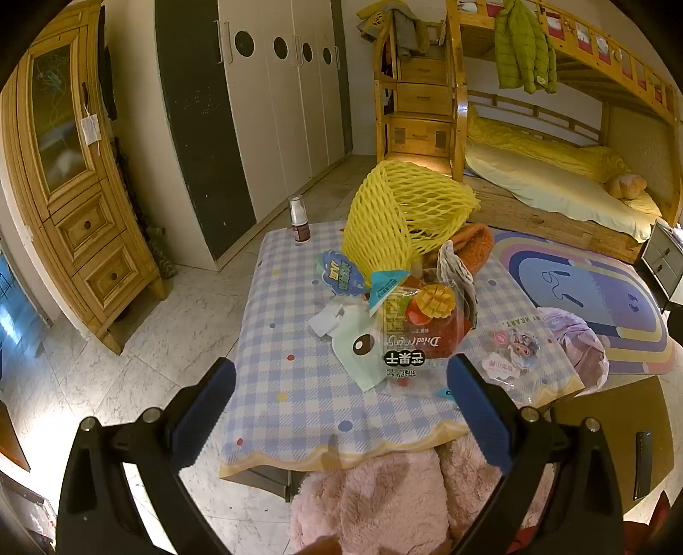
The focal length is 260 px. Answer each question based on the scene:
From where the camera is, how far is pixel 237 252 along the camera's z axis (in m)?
1.319

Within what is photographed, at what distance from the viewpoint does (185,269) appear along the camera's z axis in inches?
50.03

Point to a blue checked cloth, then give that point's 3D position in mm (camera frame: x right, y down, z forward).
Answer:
[294,384], at (-55, 113, 293)

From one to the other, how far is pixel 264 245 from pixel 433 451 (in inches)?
19.76

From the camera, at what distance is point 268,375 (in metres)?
0.305

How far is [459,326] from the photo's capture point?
258 mm

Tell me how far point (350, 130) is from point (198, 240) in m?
2.133

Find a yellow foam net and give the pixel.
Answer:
[401, 217]

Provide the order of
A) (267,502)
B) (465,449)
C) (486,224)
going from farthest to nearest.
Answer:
(486,224), (267,502), (465,449)

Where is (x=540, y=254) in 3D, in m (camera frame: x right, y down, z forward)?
(1.085, -0.188, 1.117)

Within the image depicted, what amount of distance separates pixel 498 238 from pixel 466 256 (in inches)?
46.67

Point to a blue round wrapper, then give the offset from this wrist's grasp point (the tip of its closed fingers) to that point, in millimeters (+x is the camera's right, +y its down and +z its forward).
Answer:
[341,273], offset (1, -52, 165)

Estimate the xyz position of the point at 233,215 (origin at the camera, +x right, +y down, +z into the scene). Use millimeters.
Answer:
(-547, -375, 1229)

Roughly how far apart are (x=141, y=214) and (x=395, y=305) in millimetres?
1412

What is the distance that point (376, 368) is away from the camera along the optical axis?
298 mm

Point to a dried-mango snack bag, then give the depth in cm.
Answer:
(418, 334), 26.3 cm

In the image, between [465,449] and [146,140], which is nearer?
[465,449]

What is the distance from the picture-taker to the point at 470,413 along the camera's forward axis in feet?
0.268

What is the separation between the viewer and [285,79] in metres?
1.260

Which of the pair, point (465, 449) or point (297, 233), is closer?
point (465, 449)

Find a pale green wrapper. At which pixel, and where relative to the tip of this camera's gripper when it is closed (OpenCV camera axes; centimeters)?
[362,345], offset (2.6, 3.3, 17.8)

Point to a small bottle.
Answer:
[299,223]

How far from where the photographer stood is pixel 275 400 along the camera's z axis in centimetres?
27.8
